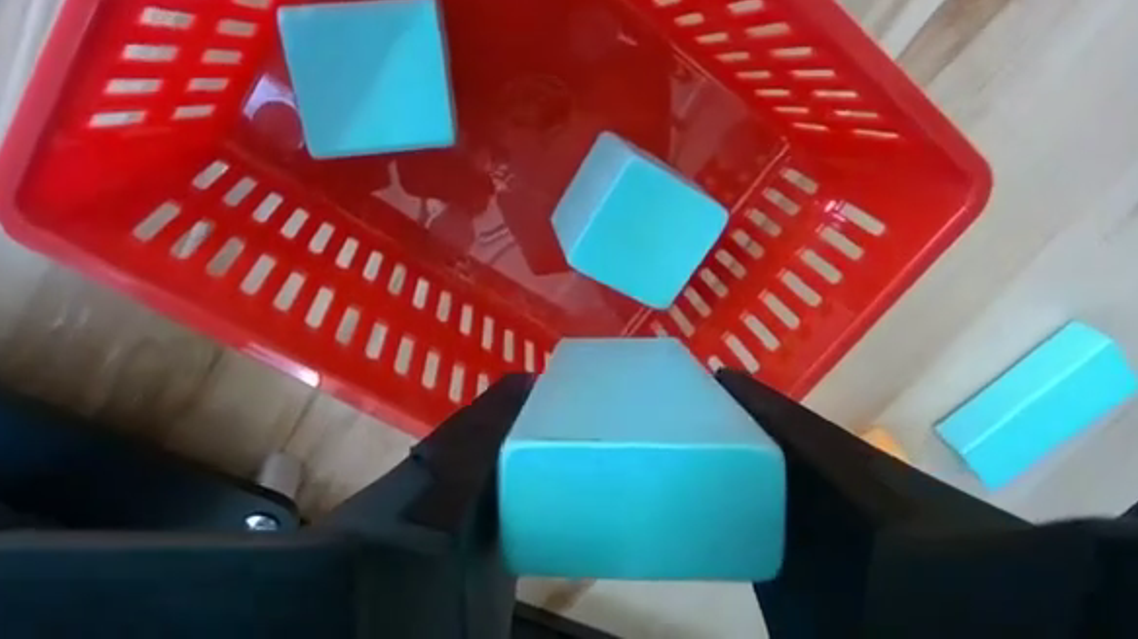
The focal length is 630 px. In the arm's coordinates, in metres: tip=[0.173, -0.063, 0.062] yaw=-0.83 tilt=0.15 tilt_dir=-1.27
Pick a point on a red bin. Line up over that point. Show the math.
Red bin: pixel (127, 82)
Where the gripper would land: (569, 252)
Offset right in the image ~ -0.084 m
Offset up in the image ~ 0.052 m
Image right, in the arm's axes = (cos(yaw), sin(yaw)) = (cos(-0.83), sin(-0.83)) = (0.675, -0.738)
Image up, in the arm's axes = (-sin(yaw), cos(yaw)) = (0.738, 0.675)
Move = offset right * image right + offset up * image up = -0.084 * (0.675, -0.738) + 0.052 * (0.738, 0.675) = (-0.018, 0.097) m
Target = tip + move = (0.173, -0.063) + (-0.018, 0.097) = (0.155, 0.034) m
Distance to move = sqrt((-0.018)**2 + 0.097**2) = 0.099 m
Already lined up (within 0.02 m)? 0.099 >= 0.02, so no
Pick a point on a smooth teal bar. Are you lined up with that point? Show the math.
Smooth teal bar: pixel (638, 462)
Where the gripper would land: (569, 252)
Offset right in the image ~ -0.009 m (as if seen from straight overhead; perspective puts the point's pixel right of the landing spot)
Offset up in the image ~ 0.020 m (as if seen from straight overhead; perspective puts the point's pixel below the landing spot)
Image right, in the arm's axes = (cos(yaw), sin(yaw)) = (cos(-0.83), sin(-0.83)) = (0.675, -0.738)
Image up, in the arm's axes = (-sin(yaw), cos(yaw)) = (0.738, 0.675)
Move = offset right * image right + offset up * image up = -0.009 * (0.675, -0.738) + 0.020 * (0.738, 0.675) = (0.009, 0.020) m
Target = tip + move = (0.173, -0.063) + (0.009, 0.020) = (0.182, -0.043) m
Distance to move = sqrt(0.009**2 + 0.020**2) = 0.022 m
Lined up (within 0.02 m)? 0.022 >= 0.02, so no
